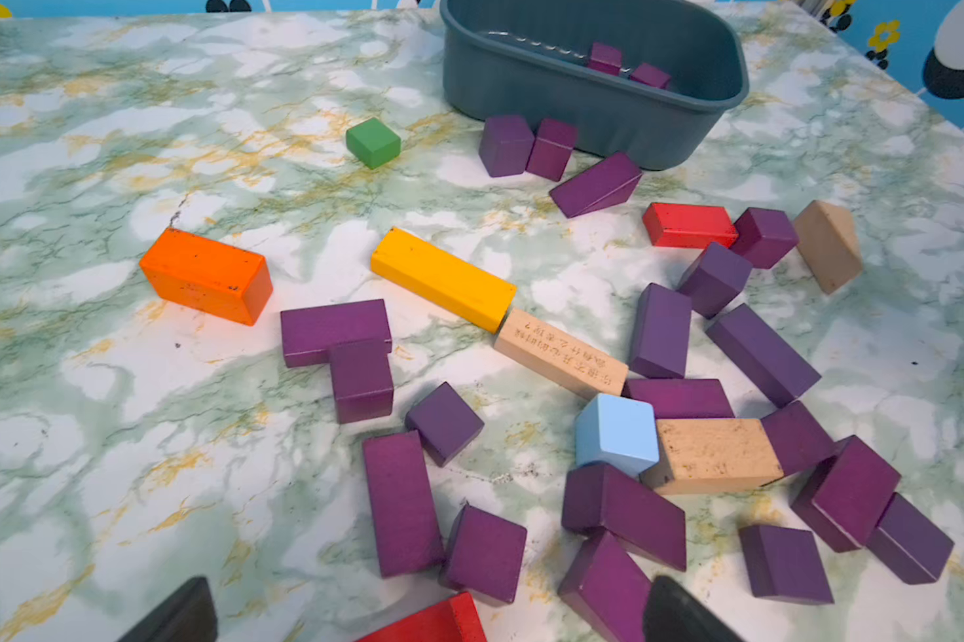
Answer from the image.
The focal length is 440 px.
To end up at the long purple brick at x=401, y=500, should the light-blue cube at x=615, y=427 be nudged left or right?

left

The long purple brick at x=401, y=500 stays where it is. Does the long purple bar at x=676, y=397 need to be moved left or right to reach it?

left

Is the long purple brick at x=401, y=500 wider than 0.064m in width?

no

